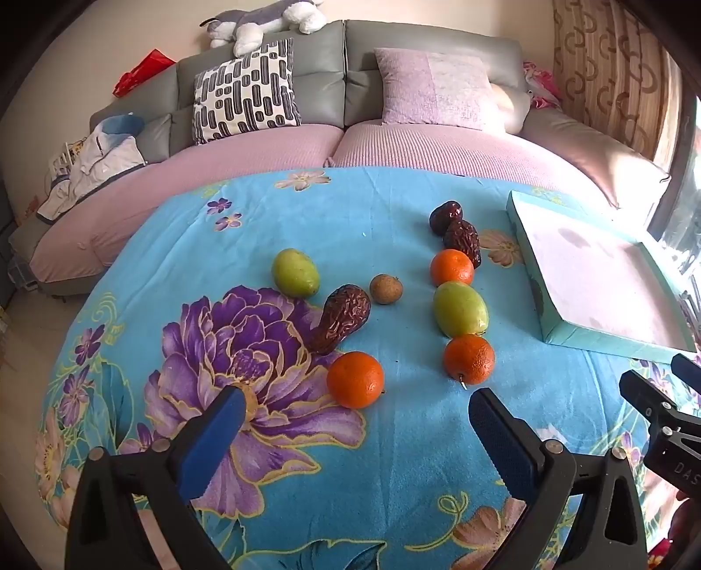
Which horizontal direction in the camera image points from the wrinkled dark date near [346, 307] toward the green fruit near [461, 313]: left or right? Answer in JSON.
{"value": "right"}

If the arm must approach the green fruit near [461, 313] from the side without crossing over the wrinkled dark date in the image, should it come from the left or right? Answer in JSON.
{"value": "right"}

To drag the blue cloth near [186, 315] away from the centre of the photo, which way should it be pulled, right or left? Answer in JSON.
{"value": "left"}

